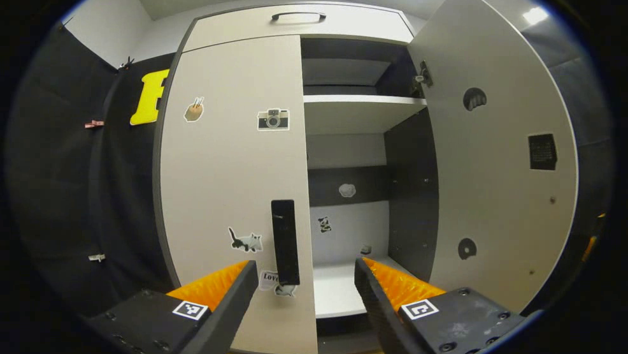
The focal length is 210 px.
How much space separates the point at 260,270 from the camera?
0.946ft

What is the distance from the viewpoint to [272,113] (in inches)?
11.56

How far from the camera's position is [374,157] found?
0.61 metres

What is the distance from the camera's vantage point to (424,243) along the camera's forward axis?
394mm

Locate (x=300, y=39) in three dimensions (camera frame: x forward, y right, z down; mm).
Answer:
(318, -22, -309)

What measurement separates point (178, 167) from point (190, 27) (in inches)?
15.68

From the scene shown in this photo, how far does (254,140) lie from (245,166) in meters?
0.05

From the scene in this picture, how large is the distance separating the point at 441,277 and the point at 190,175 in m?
0.49

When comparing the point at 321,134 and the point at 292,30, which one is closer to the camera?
the point at 292,30

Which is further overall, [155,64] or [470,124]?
[155,64]

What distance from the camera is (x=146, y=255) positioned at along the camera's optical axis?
0.62 meters

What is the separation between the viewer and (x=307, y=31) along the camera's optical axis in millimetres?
303

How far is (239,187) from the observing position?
288 millimetres

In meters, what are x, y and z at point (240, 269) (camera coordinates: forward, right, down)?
(0.131, -0.054, 0.079)

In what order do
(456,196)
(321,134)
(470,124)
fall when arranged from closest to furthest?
(470,124) < (456,196) < (321,134)

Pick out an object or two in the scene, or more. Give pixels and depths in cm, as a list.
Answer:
- white shelf (362, 101): 34.2 cm
- pale grey double-door shoe cabinet (254, 23): 29.7 cm

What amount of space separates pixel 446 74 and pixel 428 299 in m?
0.34

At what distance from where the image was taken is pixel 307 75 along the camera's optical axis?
50.2 cm
